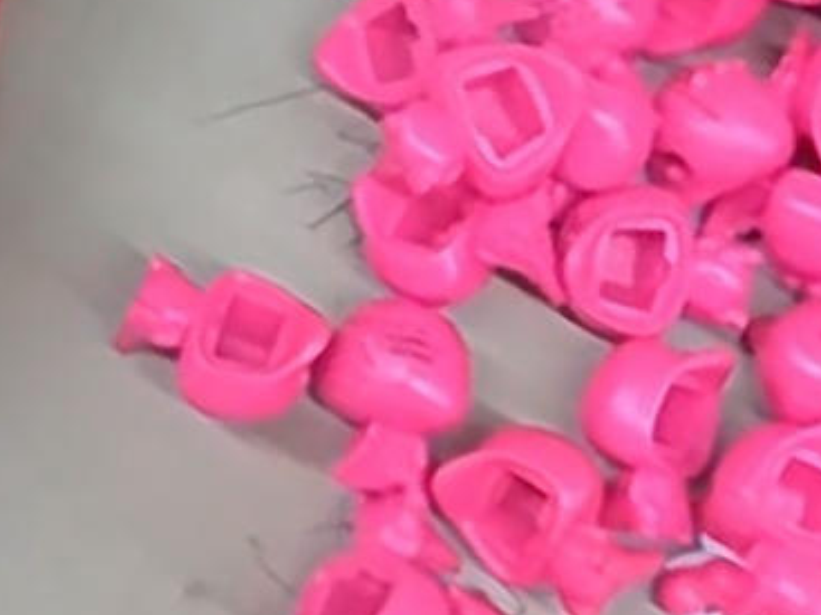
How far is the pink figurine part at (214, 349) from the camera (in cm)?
30.7
